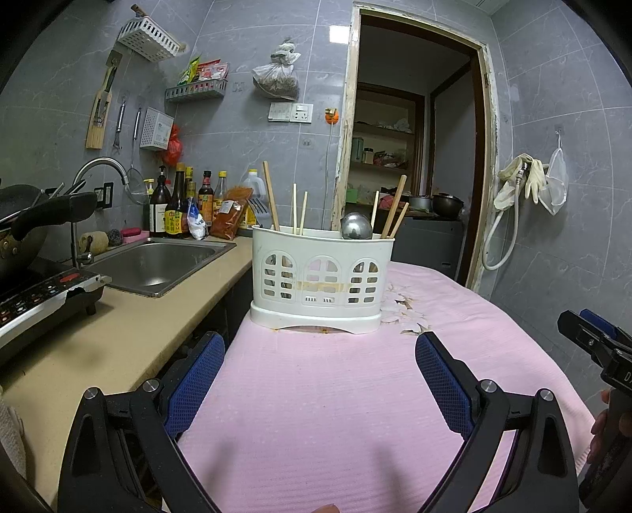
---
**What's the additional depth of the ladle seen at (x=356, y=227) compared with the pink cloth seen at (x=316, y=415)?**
12.1 cm

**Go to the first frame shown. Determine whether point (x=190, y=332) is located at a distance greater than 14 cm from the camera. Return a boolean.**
True

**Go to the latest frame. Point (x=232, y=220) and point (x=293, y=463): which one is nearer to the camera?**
Point (x=293, y=463)

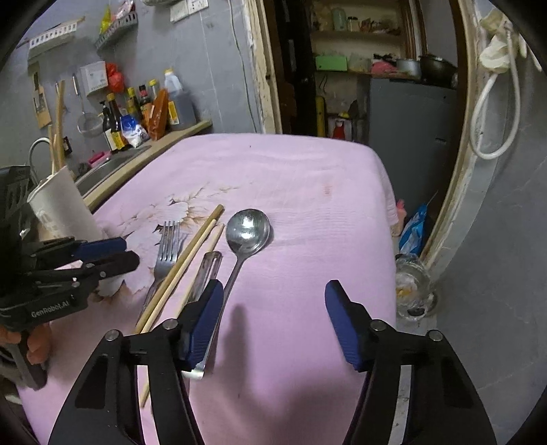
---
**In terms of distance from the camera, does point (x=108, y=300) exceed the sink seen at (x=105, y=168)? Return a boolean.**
False

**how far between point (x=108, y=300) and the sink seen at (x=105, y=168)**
80.2 cm

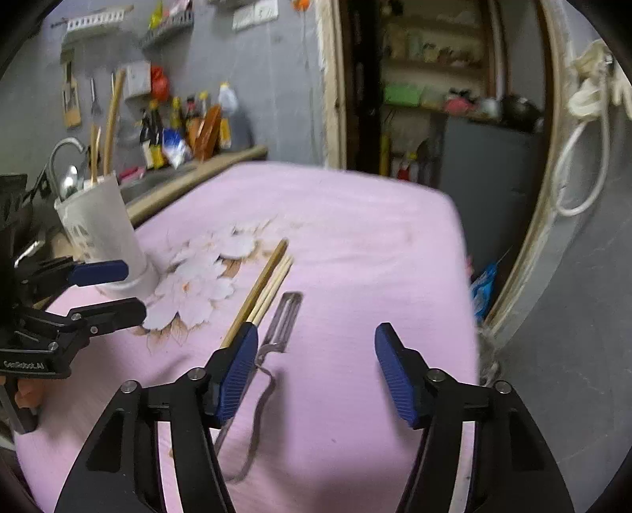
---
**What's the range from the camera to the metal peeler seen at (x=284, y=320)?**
18.3 cm

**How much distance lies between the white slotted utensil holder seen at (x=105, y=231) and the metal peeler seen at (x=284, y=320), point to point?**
18.7 cm

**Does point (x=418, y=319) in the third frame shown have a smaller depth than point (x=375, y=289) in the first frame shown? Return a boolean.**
True

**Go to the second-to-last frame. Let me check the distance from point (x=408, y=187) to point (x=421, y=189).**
8.2 cm

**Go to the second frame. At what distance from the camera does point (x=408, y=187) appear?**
94.1 cm

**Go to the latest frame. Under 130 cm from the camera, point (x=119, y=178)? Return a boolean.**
True

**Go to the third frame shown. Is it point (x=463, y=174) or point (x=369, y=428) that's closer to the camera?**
Point (x=369, y=428)

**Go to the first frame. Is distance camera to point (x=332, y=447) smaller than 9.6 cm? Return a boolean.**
False

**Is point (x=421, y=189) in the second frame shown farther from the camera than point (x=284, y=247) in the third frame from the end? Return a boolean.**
True

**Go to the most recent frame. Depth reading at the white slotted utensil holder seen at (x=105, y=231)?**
16.2 cm

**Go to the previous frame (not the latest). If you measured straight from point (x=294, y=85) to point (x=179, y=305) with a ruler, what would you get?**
145.2 cm

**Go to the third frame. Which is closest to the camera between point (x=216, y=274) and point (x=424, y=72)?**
Point (x=216, y=274)

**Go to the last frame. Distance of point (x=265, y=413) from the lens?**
12.2 cm

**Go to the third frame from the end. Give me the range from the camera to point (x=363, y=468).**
12.1 cm

